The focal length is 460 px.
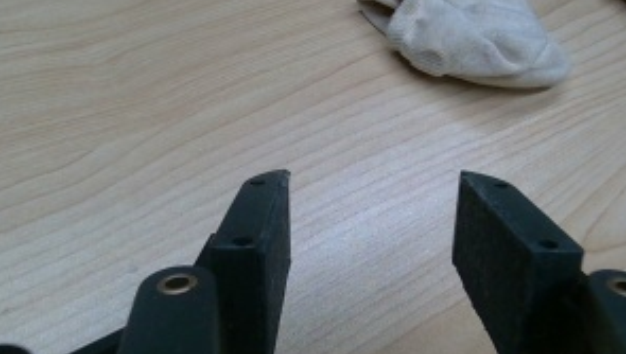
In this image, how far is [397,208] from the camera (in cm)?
17.4

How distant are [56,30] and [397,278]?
7.75 inches

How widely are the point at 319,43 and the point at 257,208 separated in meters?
0.159

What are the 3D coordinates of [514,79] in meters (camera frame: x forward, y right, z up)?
(0.201, 0.089, 0.043)

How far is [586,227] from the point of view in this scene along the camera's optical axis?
17.2 centimetres

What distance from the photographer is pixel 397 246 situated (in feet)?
0.541

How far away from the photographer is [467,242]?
9.8 cm

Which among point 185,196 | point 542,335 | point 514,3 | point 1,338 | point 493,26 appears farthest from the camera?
point 514,3

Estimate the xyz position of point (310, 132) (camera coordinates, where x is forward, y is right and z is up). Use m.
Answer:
(0.195, -0.001, 0.019)

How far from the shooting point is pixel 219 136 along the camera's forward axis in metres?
0.191

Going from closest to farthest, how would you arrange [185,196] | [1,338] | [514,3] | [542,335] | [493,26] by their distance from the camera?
[542,335], [1,338], [185,196], [493,26], [514,3]

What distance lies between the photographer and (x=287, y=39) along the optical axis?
9.03 inches

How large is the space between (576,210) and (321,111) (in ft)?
0.365

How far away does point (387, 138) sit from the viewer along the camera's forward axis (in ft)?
0.638

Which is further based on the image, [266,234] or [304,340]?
[304,340]

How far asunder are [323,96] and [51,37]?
0.435 ft

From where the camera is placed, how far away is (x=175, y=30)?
0.750 feet

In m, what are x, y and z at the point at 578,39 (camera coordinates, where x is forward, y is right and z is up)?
(0.241, 0.142, 0.074)

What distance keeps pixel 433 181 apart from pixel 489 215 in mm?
98

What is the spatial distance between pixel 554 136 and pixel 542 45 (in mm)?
40

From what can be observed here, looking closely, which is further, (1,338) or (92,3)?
(92,3)

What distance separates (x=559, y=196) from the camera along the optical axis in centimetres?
18.1

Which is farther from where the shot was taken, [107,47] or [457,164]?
[107,47]
